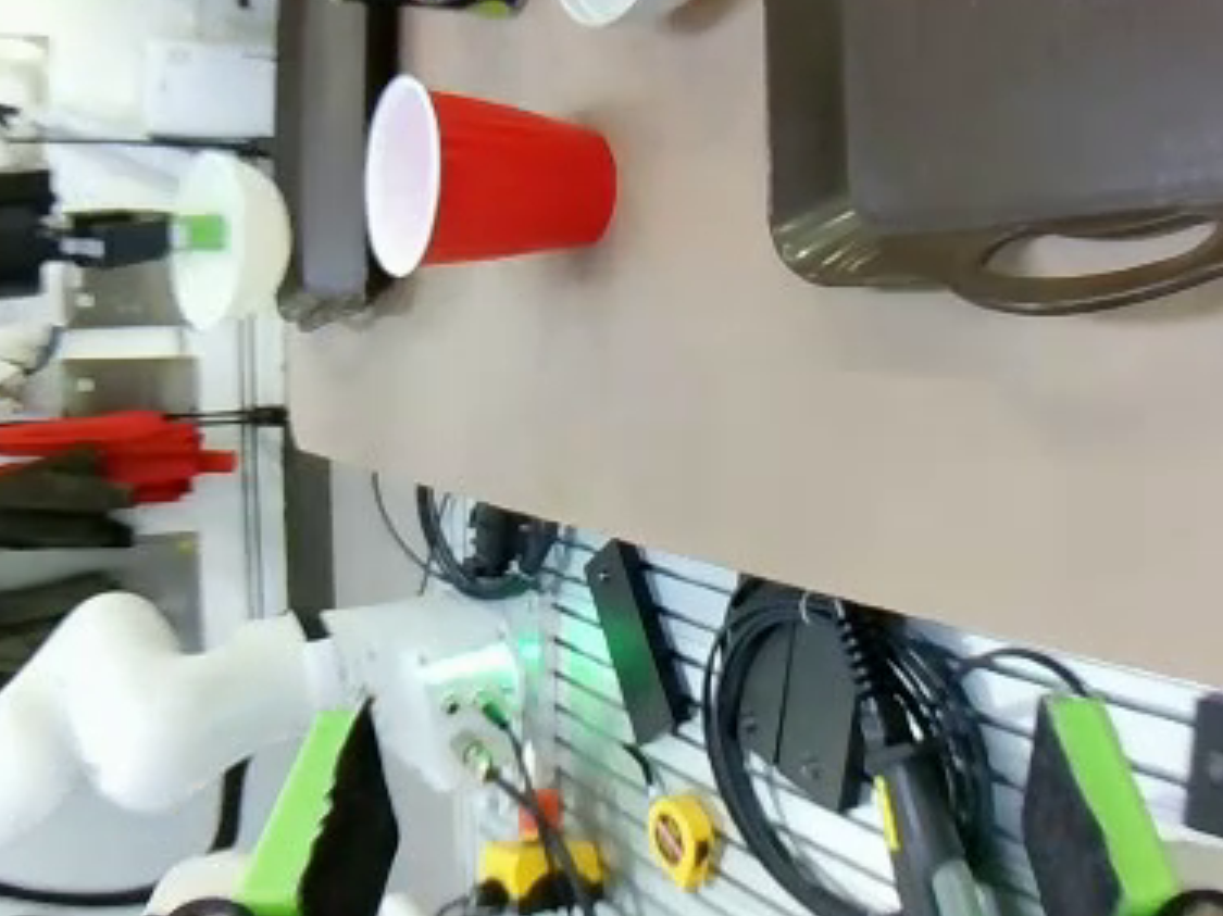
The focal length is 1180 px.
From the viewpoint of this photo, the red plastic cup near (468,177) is 54 cm away.
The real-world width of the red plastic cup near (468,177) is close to 8 cm.
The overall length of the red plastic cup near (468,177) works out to 13 cm.
